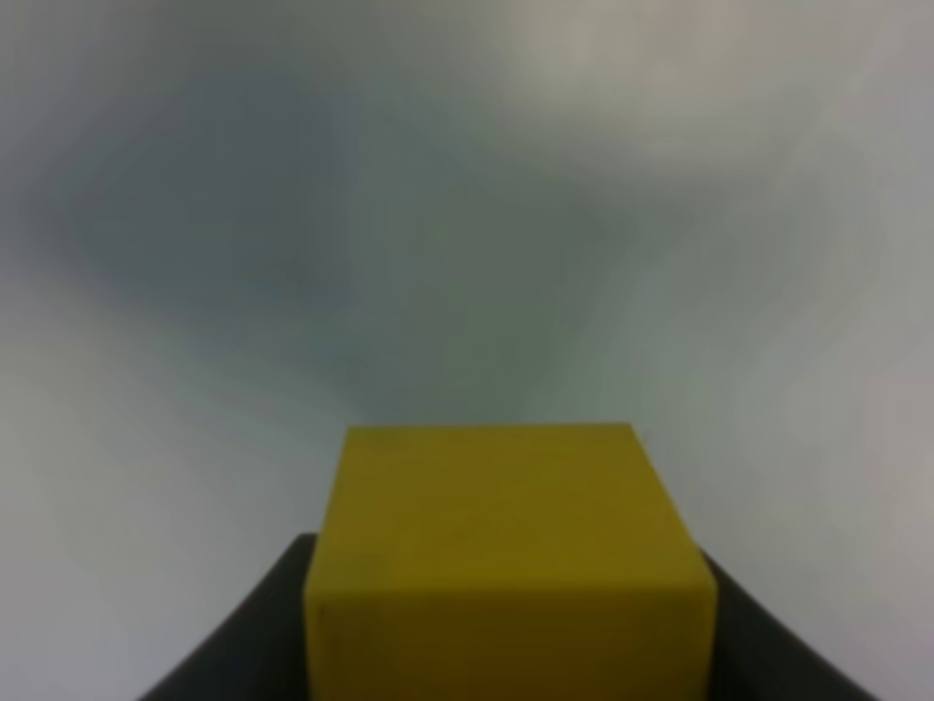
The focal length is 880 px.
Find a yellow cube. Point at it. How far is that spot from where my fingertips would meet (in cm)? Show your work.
Where the fingertips would meet: at (499, 572), depth ≈ 12.4 cm
Yellow cube: at (511, 562), depth ≈ 9.8 cm
Ahead = object depth − fingertip depth = 9.8 − 12.4 = -2.6 cm
Right of the fingertips ≈ 0.1 cm
Down from the fingertips ≈ -0.7 cm
Total distance = √(ahead² + right² + down²) = √((-2.6)² + 0.1² + (-0.7)²) = 2.7 cm
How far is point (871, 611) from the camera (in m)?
0.195
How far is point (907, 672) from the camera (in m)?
0.201
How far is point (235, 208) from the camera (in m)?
0.156
